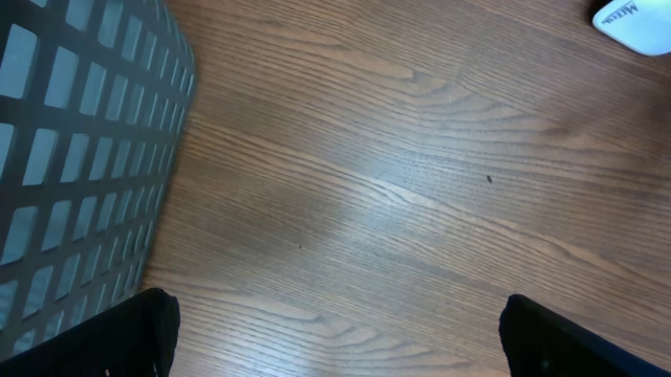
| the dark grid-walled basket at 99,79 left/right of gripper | Left |
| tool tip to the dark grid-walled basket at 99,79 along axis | 4.7 in |
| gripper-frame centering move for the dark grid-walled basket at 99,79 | Left by 5.0 in and up by 1.8 in |
